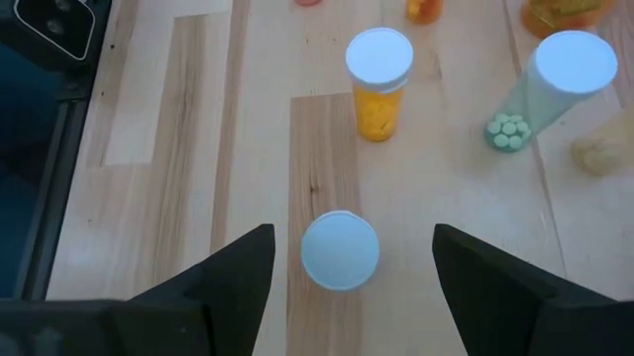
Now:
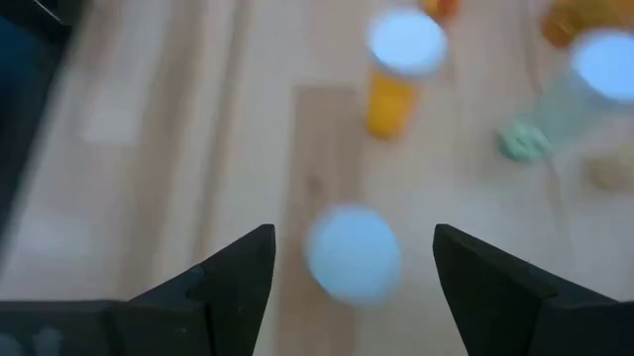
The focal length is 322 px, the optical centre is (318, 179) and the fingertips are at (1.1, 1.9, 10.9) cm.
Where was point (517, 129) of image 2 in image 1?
[499, 121]
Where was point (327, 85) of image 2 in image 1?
[319, 95]
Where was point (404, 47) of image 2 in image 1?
[378, 62]
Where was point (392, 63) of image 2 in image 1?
[368, 78]
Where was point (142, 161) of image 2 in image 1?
[158, 178]
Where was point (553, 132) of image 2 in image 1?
[533, 121]
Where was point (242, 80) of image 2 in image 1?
[242, 97]
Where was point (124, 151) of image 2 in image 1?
[141, 171]
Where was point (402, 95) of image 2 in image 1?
[384, 102]
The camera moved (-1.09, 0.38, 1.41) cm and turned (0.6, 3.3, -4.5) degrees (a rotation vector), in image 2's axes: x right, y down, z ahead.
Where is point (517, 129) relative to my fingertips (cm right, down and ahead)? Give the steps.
Match in image 1: (499, 121)
Lens distortion: small
Corrected for the turn = (499, 121) rotated by (-0.6, -3.3, 4.5) degrees = (479, 139)
Disparity in x = 479 - 517 = -38 px
Pixels from centre = 479 - 318 = 161 px
Depth = (focal length * move right - pixels from centre * move ahead) / disparity = (322 * (-1.09) - 161 * 1.41) / (-38) = (-350.98 - 227.01) / (-38) = -577.99 / (-38) = 15.2 cm
Right of the camera = (x - centre x) * depth / focal length = (517 - 318) * 15.2 / 322 = 9.4 cm
Down from the camera = (y - centre y) * depth / focal length = (129 - 179) * 15.2 / 322 = -2.4 cm
Offset = (right, down, depth) - fingertips = (9.4, -2.4, 15.2) - (1.1, 1.9, 10.9) = (8.3, -4.3, 4.3) cm
Between the fingers? no
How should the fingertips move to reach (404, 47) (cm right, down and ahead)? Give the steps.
Match in image 1: (378, 62)
Lens distortion: small
Corrected for the turn = (378, 62) rotated by (-0.6, -3.3, 4.5) degrees = (368, 71)
Disparity in x = 368 - 404 = -36 px
Pixels from centre = 368 - 318 = 50 px
Depth = (focal length * move right - pixels from centre * move ahead) / disparity = (322 * (-1.09) - 50 * 1.41) / (-36) = (-350.98 - 70.5) / (-36) = -421.48 / (-36) = 11.7 cm
Right of the camera = (x - centre x) * depth / focal length = (404 - 318) * 11.7 / 322 = 3.1 cm
Down from the camera = (y - centre y) * depth / focal length = (47 - 179) * 11.7 / 322 = -4.8 cm
Offset = (right, down, depth) - fingertips = (3.1, -4.8, 11.7) - (1.1, 1.9, 10.9) = (2.0, -6.7, 0.8) cm
Between the fingers? no
